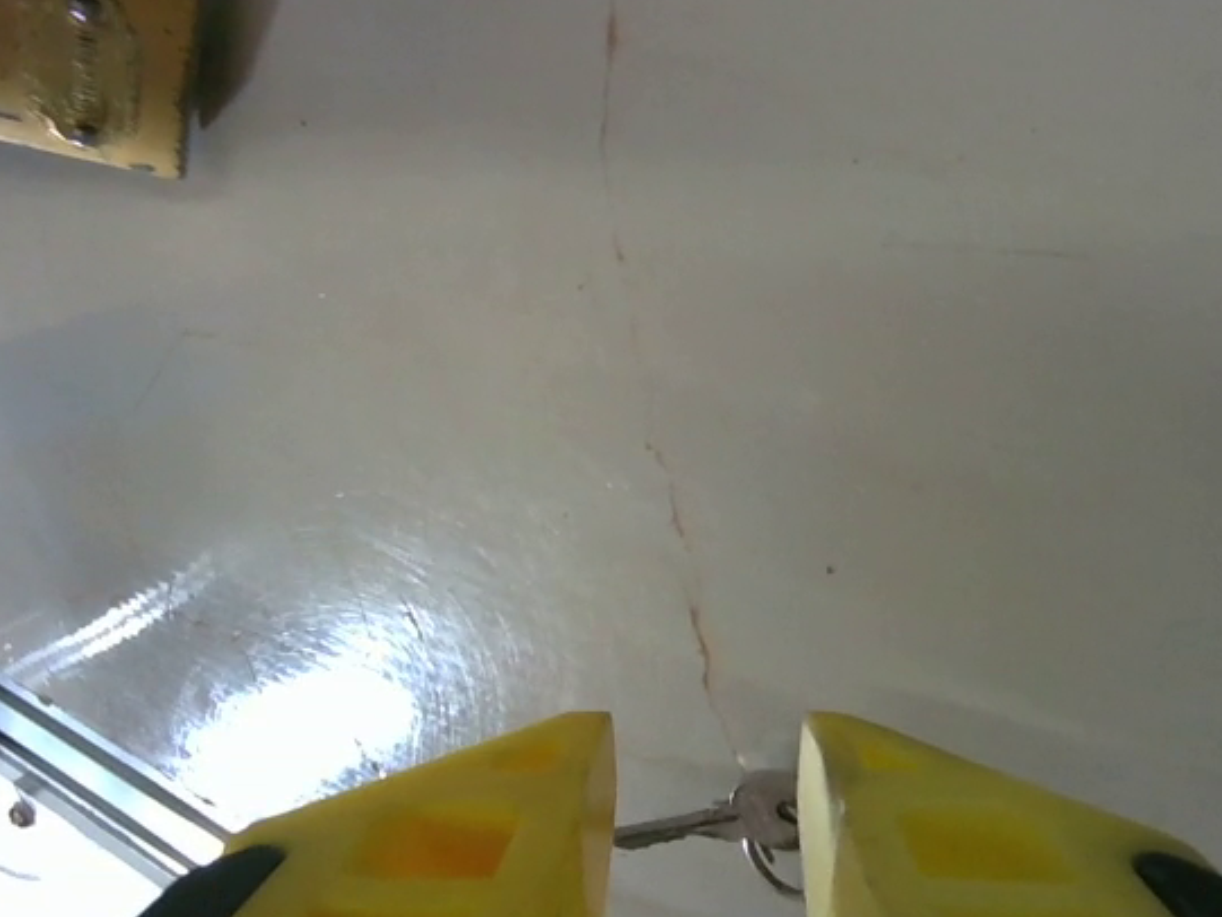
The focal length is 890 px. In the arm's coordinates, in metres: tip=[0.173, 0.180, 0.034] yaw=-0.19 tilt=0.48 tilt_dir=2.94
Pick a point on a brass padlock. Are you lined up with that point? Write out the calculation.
Brass padlock: at (84, 7)
Where the gripper would land: (793, 633)
Error right in the image: about -0.088 m
Error up in the image: about 0.072 m
Image right, in the arm's axes = (cos(yaw), sin(yaw)) = (cos(-0.19), sin(-0.19)) = (0.982, -0.189)
Image up, in the arm's axes = (-sin(yaw), cos(yaw)) = (0.189, 0.982)
Move = error right * image right + error up * image up = -0.088 * (0.982, -0.189) + 0.072 * (0.189, 0.982) = (-0.073, 0.087) m
Goal = tip + move = (0.173, 0.180) + (-0.073, 0.087) = (0.100, 0.267) m
Distance to move = sqrt((-0.073)^2 + 0.087^2) = 0.114 m
Lined up (within 0.02 m)? 0.114 >= 0.02, so no
